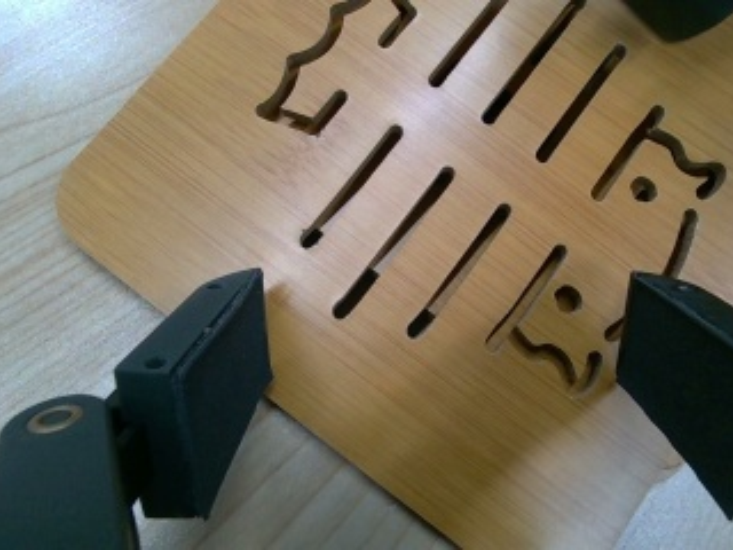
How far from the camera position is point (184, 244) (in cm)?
10.0

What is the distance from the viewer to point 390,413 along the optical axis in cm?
9.2

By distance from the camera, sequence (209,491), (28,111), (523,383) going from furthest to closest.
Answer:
(28,111) → (523,383) → (209,491)

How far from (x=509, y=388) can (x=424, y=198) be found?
0.042 metres

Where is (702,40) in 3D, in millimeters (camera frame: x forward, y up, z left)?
(111, 55, -79)

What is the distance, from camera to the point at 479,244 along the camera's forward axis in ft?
0.336

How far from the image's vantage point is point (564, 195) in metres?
0.101

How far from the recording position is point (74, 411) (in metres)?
0.059

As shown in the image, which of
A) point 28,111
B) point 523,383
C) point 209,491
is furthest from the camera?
point 28,111

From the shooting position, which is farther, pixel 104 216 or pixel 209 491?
pixel 104 216

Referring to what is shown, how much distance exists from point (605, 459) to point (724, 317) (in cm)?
3.7

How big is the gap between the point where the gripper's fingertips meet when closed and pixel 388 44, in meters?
0.061

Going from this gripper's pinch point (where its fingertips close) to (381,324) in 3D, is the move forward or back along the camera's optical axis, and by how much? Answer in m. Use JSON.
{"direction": "back", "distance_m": 0.017}

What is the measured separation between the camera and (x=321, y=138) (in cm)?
10.3

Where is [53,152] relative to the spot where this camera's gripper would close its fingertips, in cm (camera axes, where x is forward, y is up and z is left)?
(0.9, 3.6, 9.1)

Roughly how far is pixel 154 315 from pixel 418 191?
6.0 cm

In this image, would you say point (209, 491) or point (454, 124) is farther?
point (454, 124)

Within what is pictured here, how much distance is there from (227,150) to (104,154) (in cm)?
2.5

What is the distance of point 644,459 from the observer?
0.091 meters

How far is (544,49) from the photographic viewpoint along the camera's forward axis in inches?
4.48

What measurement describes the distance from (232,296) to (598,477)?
0.243ft

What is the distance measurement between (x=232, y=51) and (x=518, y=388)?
9.1cm

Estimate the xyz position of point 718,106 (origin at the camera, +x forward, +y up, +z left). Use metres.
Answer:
(0.106, 0.038, -0.080)

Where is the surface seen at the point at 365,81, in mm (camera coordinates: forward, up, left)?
(107, 41, 0)

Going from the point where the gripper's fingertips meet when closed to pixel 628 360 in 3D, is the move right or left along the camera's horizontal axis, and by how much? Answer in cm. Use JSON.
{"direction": "right", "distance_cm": 3.0}

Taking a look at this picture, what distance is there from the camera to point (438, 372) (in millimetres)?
94
